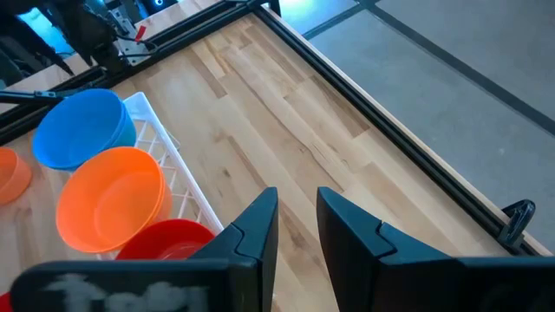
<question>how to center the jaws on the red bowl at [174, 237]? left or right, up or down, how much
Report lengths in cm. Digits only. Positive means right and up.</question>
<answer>[-11.8, -13.1]</answer>
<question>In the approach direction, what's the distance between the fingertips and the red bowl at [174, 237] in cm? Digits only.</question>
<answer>15.1</answer>
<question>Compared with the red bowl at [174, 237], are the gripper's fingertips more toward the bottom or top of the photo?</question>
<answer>top</answer>
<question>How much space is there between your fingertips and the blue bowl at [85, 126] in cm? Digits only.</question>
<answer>40.9</answer>
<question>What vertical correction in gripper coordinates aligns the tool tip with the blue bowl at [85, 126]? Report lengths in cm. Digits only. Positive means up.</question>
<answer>-4.8</answer>
